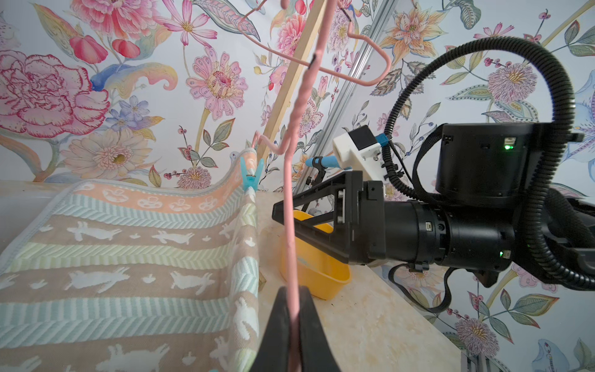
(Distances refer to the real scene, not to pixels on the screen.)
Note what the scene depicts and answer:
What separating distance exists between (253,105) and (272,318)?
603 millimetres

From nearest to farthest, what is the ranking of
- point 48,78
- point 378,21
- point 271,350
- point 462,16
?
point 271,350, point 48,78, point 462,16, point 378,21

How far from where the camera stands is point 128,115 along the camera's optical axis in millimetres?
426

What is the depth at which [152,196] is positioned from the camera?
302mm

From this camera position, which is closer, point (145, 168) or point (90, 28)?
point (90, 28)

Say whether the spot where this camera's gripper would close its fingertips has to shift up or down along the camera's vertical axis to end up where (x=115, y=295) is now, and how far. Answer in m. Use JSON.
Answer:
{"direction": "down", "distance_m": 0.046}

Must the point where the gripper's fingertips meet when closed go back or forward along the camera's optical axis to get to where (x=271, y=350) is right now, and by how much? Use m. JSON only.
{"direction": "back", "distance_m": 0.033}

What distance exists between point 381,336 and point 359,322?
0.05 m

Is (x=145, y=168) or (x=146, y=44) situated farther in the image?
(x=145, y=168)

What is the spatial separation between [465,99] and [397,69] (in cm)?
23.8

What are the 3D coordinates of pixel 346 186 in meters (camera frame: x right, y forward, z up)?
(0.042, 0.170, -0.003)

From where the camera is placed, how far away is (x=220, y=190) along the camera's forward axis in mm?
308

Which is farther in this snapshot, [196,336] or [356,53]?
[356,53]

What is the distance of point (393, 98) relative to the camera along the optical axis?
74.3 cm

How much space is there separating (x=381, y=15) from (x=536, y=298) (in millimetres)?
921

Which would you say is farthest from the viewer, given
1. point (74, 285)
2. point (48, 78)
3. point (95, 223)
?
point (48, 78)

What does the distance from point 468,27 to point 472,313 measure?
777mm

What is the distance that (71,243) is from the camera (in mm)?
214

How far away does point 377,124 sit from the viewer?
0.78m

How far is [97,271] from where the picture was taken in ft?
0.66

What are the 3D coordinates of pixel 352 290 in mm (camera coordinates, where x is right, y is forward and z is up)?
(150, 540, -263)

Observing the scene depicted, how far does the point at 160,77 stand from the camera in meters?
0.43

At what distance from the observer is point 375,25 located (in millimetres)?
775

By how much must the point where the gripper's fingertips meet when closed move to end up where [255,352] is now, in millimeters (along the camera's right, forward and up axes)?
(-26, 43, -55)

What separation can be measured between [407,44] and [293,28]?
424 mm

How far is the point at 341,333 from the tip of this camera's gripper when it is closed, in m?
0.40

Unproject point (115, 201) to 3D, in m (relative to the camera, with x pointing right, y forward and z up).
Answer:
(-0.234, 0.272, -0.024)
